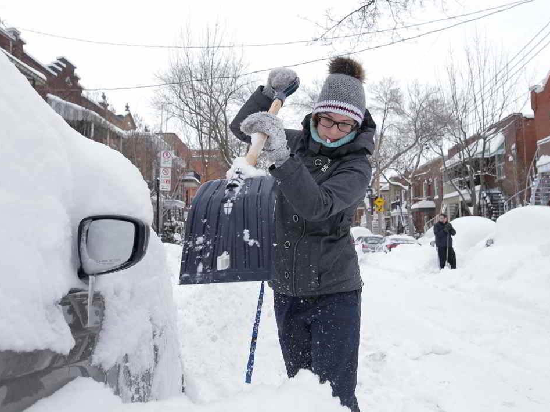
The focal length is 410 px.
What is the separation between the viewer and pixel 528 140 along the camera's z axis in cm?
2711

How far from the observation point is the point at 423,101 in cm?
2422

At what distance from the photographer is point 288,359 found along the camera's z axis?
206cm

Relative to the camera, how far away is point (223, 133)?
57.7 feet

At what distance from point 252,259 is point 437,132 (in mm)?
24165

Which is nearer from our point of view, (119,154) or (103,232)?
(103,232)

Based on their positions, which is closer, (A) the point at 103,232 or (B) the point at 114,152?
(A) the point at 103,232

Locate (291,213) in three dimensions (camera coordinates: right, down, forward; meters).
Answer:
(0.08, 0.03, 1.97)

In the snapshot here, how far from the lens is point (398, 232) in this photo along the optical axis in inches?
1531

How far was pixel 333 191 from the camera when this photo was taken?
164 centimetres

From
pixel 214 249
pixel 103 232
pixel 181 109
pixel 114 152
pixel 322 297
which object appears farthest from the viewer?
pixel 181 109

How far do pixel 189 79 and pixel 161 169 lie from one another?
7258 mm

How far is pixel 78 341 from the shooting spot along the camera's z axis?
1067mm

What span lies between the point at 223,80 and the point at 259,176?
14563 mm

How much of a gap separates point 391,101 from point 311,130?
2639 centimetres

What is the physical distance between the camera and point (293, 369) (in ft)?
6.74

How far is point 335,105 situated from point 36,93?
4.02 ft

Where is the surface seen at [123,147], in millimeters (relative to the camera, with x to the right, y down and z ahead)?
(-6223, -2400, 17126)

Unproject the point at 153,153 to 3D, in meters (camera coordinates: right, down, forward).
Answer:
(-5.19, -2.24, 17.72)

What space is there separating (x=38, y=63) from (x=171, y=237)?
11.9 metres

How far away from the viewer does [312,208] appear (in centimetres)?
153

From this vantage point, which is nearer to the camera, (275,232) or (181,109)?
(275,232)

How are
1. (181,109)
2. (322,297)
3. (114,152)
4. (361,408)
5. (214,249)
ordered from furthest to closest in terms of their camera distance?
(181,109) → (361,408) → (214,249) → (322,297) → (114,152)
